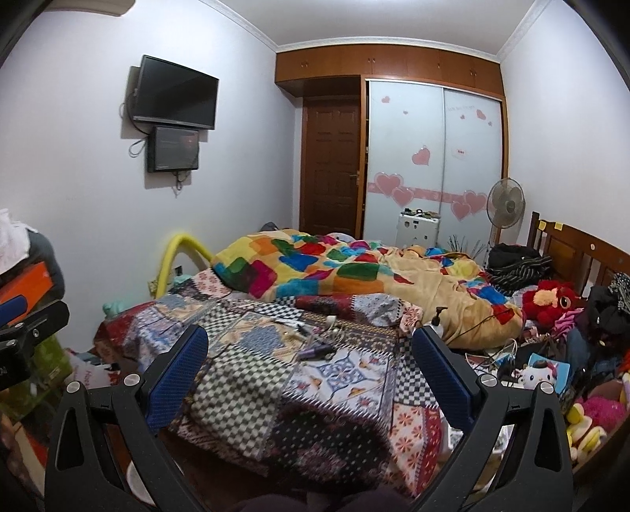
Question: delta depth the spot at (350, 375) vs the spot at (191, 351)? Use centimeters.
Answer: 40.8

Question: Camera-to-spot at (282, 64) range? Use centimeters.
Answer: 212.0

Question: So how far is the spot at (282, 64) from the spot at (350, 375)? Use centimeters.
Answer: 301.7

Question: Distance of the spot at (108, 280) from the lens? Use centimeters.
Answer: 102.3

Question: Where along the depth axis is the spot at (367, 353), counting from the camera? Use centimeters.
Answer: 58.1

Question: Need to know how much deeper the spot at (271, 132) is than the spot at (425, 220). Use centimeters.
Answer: 57.6

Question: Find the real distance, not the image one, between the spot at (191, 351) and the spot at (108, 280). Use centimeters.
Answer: 140.8

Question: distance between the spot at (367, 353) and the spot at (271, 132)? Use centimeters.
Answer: 255.3

